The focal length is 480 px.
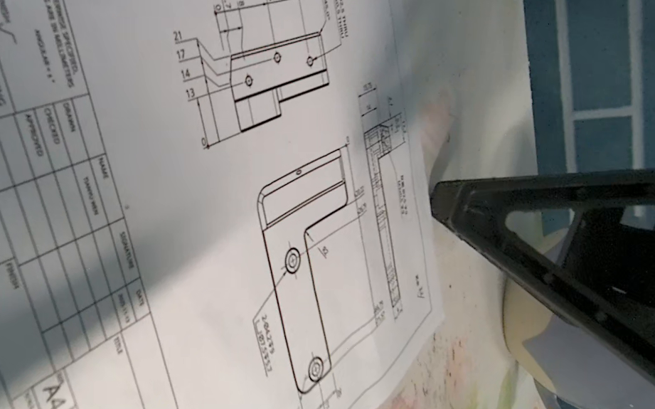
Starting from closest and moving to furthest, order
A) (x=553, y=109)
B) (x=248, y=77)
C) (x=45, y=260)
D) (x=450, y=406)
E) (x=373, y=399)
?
1. (x=45, y=260)
2. (x=248, y=77)
3. (x=373, y=399)
4. (x=450, y=406)
5. (x=553, y=109)

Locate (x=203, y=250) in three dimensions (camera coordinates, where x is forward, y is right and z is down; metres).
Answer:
(0.134, -0.037, 0.013)

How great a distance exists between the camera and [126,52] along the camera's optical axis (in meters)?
0.109

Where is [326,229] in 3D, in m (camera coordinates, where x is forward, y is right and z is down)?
(0.185, -0.003, 0.009)

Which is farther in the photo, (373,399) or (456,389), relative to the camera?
(456,389)

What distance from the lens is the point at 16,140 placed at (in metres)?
0.087

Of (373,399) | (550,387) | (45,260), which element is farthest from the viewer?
(550,387)

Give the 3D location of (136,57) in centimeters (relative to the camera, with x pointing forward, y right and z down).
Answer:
(11.2, -4.9, -3.5)

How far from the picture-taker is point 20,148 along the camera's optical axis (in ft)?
0.289

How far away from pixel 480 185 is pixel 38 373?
176 mm

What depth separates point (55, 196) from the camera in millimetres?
95

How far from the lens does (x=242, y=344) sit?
14.9 cm

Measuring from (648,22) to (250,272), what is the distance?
0.386 m

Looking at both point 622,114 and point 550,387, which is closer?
point 550,387

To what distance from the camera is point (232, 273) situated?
0.474 feet

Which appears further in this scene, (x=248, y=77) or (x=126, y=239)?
(x=248, y=77)

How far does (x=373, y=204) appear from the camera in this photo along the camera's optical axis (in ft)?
0.703

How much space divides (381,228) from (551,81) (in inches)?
11.95

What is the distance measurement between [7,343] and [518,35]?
365 millimetres

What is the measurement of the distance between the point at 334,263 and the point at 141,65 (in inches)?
4.21

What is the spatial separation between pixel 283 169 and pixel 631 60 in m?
0.365

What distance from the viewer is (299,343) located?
0.574 ft

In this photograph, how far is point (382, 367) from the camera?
226 mm
